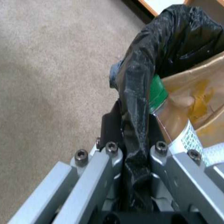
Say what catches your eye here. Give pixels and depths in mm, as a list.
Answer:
- black bag (138, 93): 99 mm

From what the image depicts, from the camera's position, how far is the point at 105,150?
0.095 meters

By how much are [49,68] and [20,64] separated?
0.104 meters

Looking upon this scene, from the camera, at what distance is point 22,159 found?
44.0 centimetres

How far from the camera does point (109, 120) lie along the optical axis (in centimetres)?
11.6

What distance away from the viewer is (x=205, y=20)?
141 mm

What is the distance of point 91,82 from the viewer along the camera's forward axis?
698 mm

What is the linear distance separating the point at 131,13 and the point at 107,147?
1.323 m

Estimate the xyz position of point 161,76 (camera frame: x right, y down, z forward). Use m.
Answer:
(0.048, -0.026, 0.147)

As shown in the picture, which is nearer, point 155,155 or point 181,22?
point 155,155

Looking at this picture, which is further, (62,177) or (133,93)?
(133,93)

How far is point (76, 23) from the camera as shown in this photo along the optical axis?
872 millimetres

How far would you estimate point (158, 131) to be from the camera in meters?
0.107

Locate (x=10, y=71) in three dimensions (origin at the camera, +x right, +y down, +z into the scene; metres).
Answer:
(-0.373, -0.112, 0.558)

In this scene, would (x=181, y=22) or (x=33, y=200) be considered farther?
(x=181, y=22)

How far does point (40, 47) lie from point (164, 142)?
2.341ft

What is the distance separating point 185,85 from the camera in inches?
5.71

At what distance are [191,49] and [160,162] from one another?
0.100 m
